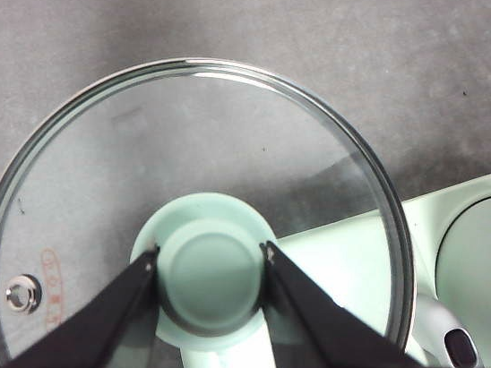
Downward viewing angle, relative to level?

77 degrees.

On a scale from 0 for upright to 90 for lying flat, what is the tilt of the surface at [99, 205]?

81 degrees.

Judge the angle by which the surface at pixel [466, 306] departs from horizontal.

89 degrees.

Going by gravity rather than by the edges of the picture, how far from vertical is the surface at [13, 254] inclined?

48 degrees.

